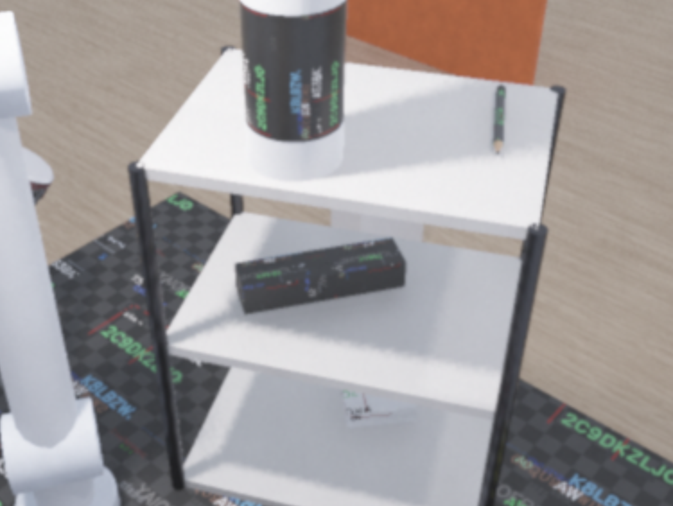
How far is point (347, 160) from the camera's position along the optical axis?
0.846m

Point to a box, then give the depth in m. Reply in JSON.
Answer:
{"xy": [320, 275], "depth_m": 1.005}

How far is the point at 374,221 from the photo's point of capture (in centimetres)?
253.4

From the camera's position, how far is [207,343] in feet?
3.183

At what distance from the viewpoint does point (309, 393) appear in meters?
1.217

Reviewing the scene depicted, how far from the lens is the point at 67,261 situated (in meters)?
1.446

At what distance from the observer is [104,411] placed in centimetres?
120.0

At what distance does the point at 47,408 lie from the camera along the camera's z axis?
93.3cm

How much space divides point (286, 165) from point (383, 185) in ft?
0.283

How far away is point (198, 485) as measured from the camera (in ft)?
3.614

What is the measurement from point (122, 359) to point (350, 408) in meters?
0.336

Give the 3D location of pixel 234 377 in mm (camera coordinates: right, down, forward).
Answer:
(-137, 166, 1236)

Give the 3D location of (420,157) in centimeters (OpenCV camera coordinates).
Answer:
(7.6, -8.7, 85.3)
